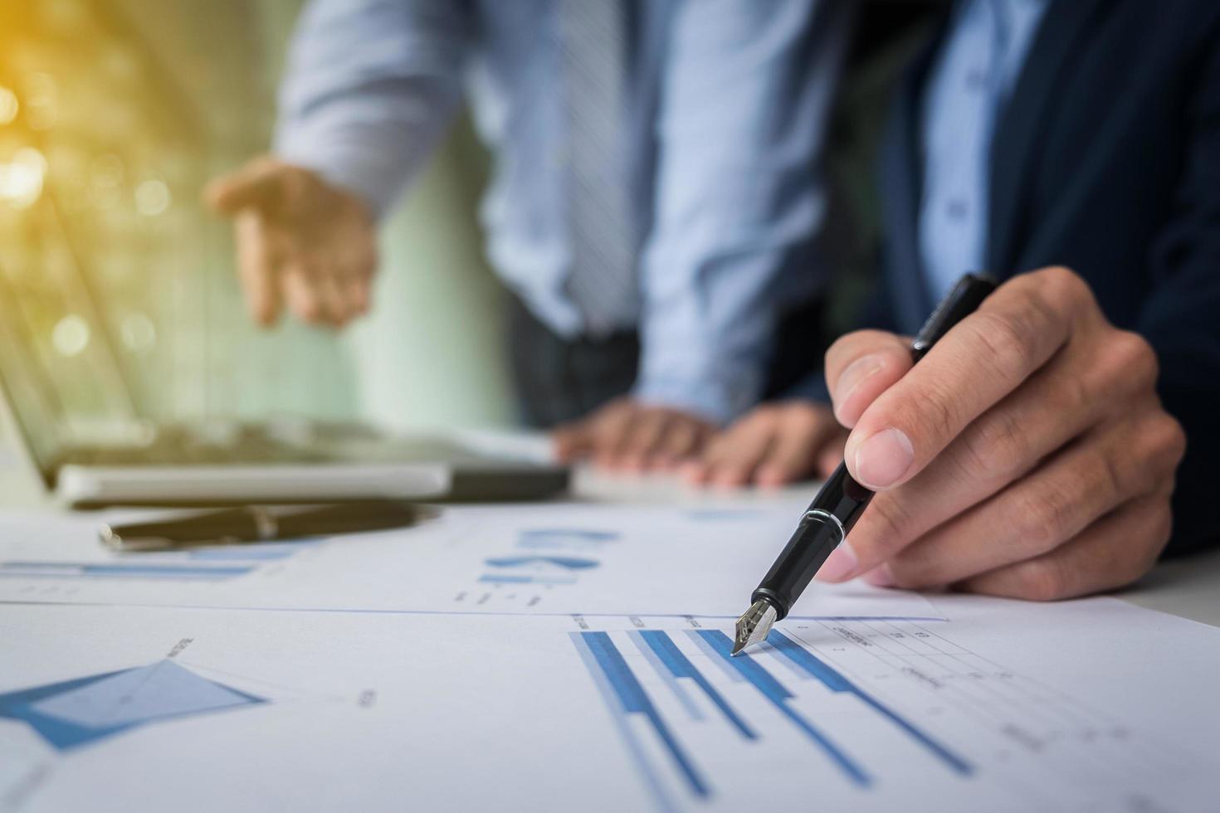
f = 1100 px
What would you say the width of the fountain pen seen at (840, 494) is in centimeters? About 1.2 cm.
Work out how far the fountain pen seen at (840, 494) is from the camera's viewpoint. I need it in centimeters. About 31.8 cm.
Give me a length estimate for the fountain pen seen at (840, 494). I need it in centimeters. About 12.5 cm.
